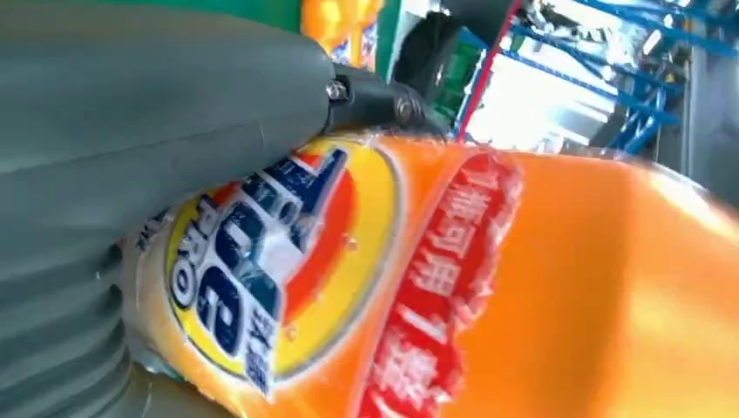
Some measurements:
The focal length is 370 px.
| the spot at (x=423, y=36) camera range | 92.9 cm |
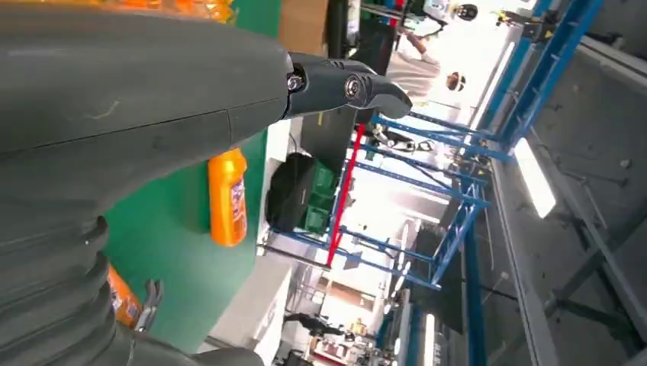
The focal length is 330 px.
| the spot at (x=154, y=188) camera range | 54.3 cm |
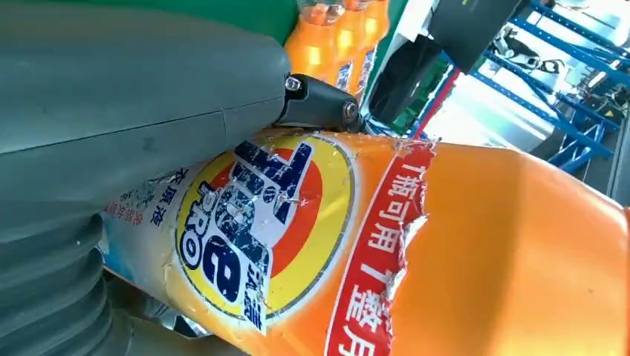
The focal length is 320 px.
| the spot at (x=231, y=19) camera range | 34.2 cm |
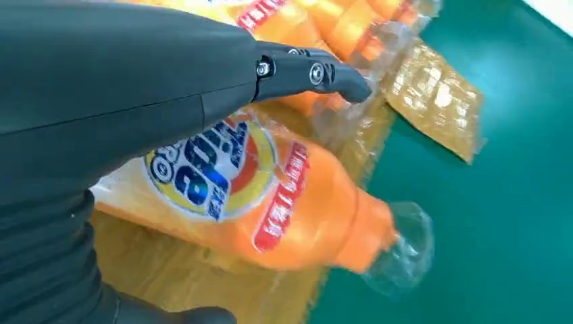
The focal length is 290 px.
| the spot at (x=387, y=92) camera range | 31.6 cm |
